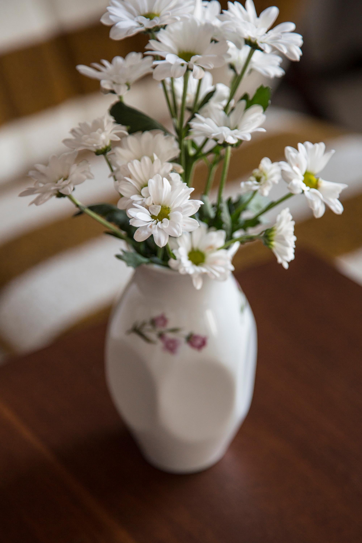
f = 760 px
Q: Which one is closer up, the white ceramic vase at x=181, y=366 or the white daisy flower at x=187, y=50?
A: The white daisy flower
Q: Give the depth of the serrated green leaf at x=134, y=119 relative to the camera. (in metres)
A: 0.520m
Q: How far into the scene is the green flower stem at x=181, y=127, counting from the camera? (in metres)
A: 0.505m
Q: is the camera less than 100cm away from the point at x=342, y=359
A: Yes
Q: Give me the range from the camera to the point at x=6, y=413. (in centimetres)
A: 69.3cm
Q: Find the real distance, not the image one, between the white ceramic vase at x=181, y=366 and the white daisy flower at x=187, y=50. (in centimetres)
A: 22.6cm
